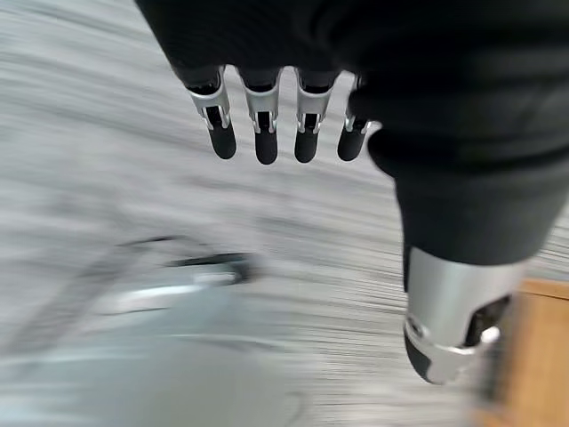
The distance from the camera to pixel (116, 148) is 21.6 in.
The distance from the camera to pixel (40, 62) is 20.0 in.
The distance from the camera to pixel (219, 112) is 5.3 in.
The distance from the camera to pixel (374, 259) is 25.5 in.
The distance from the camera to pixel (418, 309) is 5.7 in.
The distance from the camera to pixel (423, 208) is 4.0 in.
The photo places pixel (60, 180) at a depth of 20.2 in.
